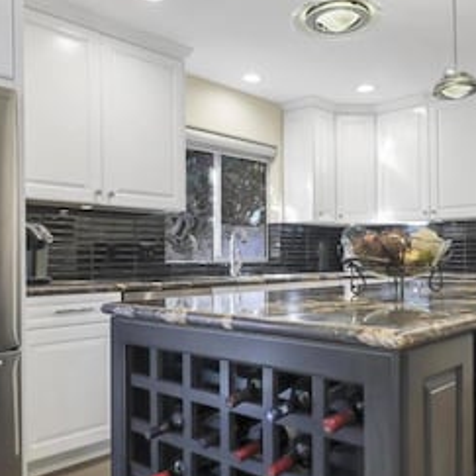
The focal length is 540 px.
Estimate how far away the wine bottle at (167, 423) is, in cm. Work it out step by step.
Edge pixels: (148, 439), (183, 416)
Physical size ≈ 11.5 cm
Apparent size = √((183 - 148)² + (439 - 416)²) = 42 px
Depth = focal length · physical size / apparent size = 540 · 11.5 / 42 = 147.9 cm
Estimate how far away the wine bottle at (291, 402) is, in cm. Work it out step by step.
Edge pixels: (265, 413), (311, 399)
Physical size ≈ 10.7 cm
Apparent size = √((311 - 265)² + (413 - 399)²) = 48 px
Depth = focal length · physical size / apparent size = 540 · 10.7 / 48 = 120.4 cm
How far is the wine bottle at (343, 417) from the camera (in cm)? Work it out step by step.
Edge pixels: (322, 423), (364, 404)
Physical size ≈ 9.4 cm
Apparent size = √((364 - 322)² + (423 - 404)²) = 46 px
Depth = focal length · physical size / apparent size = 540 · 9.4 / 46 = 110.3 cm
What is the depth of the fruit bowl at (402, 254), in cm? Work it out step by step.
Edge pixels: (342, 246), (450, 246)
Physical size ≈ 31.7 cm
Apparent size = 450 - 342 = 108 px
Depth = focal length · physical size / apparent size = 540 · 31.7 / 108 = 158.5 cm
